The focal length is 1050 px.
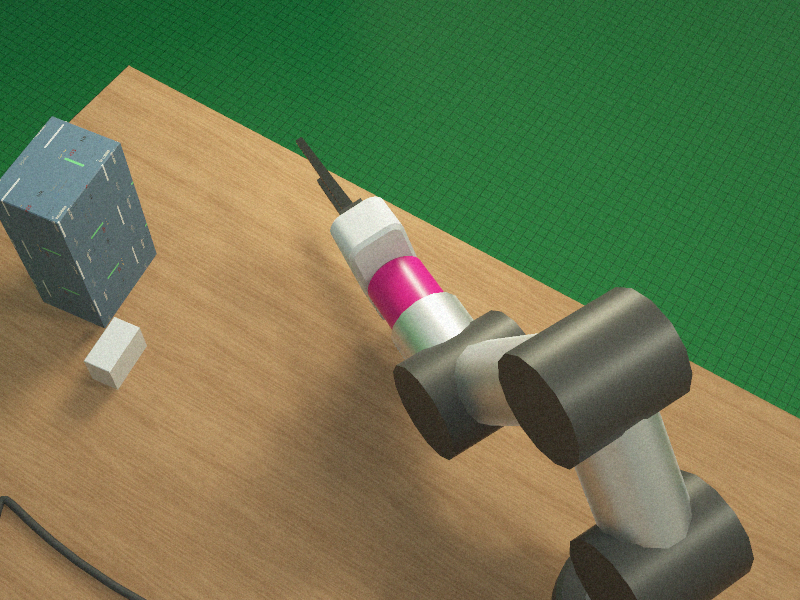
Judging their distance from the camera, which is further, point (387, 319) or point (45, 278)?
point (45, 278)

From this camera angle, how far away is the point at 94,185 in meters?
0.848

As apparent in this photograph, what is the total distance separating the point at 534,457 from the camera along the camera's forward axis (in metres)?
0.901

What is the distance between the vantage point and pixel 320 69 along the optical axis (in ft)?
6.899

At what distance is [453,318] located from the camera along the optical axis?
2.659 ft

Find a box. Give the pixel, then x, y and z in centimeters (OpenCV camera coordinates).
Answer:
[76, 220], at (-25.9, -6.4, 84.2)

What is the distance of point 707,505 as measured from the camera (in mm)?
687

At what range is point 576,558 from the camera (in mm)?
719

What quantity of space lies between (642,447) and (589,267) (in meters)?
1.241

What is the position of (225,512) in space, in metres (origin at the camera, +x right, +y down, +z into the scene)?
(-0.144, 0.176, 0.871)

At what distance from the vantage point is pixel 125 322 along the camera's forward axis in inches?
36.36

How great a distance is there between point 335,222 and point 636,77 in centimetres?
141.8

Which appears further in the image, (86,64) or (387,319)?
(86,64)

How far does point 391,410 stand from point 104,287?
0.275 meters

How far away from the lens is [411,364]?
0.780m

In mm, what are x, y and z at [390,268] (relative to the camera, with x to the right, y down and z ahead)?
(-8, -25, 849)

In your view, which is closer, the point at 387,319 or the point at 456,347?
the point at 456,347

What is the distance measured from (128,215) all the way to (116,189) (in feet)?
0.135
